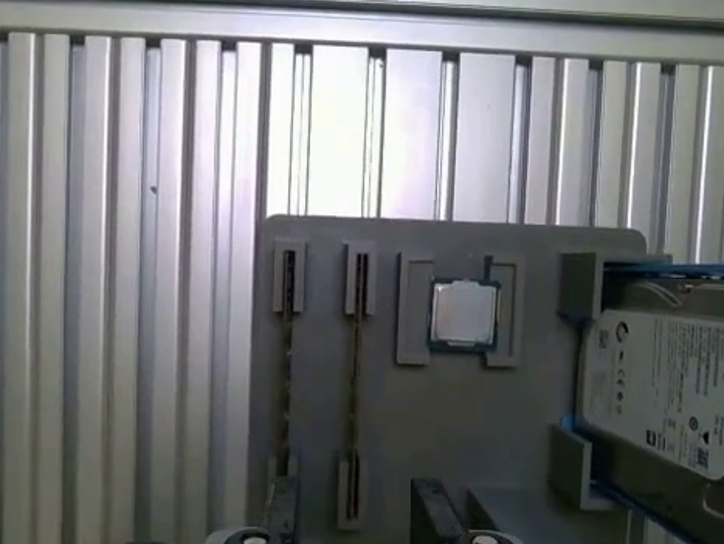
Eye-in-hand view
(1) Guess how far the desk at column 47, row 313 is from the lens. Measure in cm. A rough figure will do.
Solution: Around 31 centimeters.
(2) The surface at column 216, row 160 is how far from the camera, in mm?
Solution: I'd say 324 millimeters.
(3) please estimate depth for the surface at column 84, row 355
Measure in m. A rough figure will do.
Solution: I'd say 0.32 meters.
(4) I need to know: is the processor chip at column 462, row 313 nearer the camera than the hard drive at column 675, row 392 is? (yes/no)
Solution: No.
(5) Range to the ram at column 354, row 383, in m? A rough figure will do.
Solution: That's 0.32 meters.
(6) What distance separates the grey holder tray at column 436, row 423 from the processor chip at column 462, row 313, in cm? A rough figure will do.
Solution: Somewhere around 6 centimeters.
